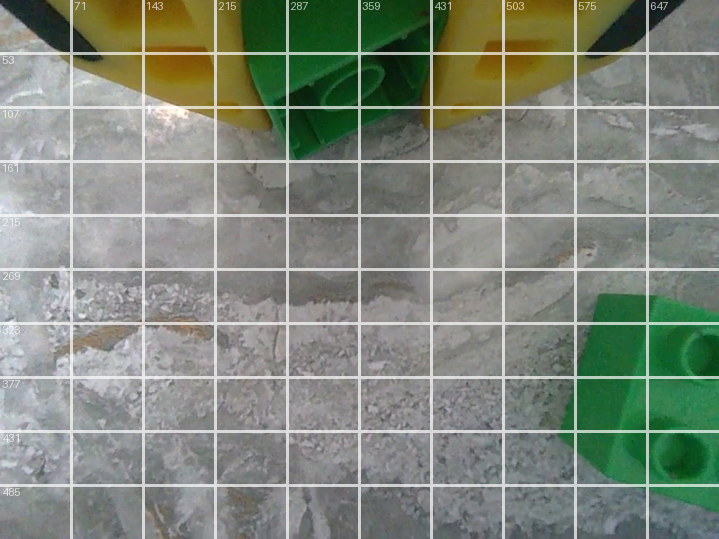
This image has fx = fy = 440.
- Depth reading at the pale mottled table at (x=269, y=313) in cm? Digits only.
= 9.6
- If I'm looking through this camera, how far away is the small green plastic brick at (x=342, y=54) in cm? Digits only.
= 6.9
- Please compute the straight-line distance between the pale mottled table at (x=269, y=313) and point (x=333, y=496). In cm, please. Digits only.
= 4.1
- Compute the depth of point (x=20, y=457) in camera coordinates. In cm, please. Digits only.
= 9.8
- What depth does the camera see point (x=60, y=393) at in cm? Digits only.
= 9.8
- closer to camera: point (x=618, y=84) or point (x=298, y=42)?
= point (x=298, y=42)
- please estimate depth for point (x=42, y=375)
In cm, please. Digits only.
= 9.8
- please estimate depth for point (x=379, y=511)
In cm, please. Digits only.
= 9.3
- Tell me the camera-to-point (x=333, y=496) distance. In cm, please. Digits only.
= 9.4
